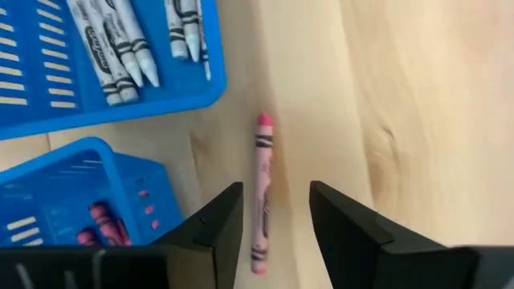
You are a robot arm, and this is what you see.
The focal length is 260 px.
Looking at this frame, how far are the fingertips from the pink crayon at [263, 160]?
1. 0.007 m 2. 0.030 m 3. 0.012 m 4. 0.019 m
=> 2.
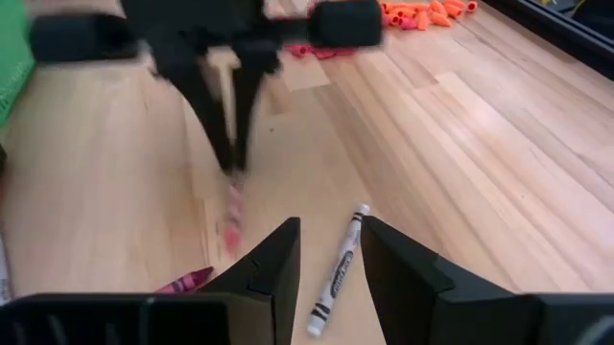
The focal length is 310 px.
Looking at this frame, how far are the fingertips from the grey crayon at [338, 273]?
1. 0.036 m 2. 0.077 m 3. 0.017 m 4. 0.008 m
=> 2.
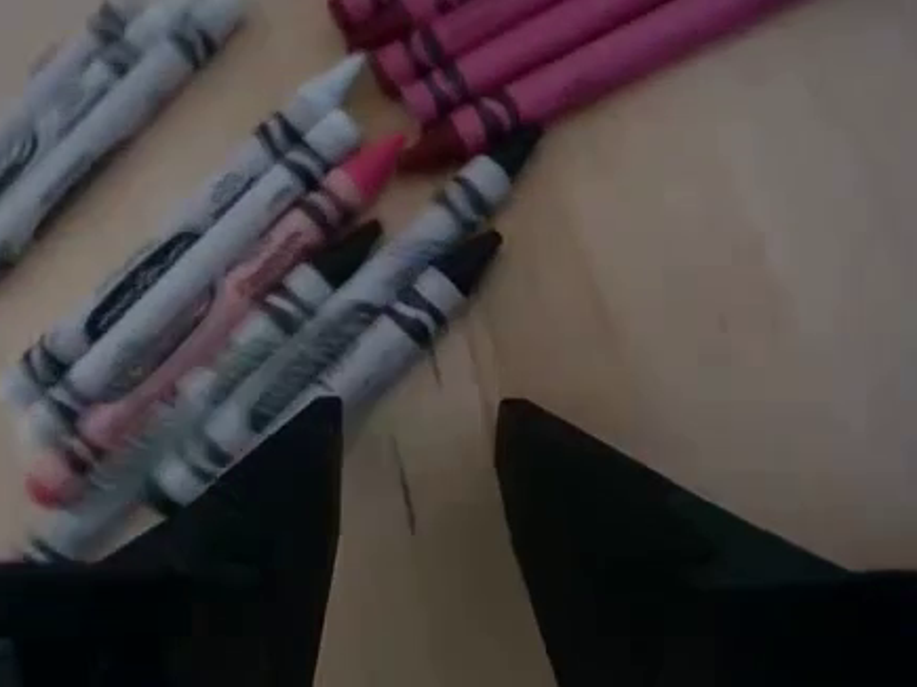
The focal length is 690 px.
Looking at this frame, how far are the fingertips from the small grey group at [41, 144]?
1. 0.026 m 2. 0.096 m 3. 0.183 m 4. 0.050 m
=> 2.
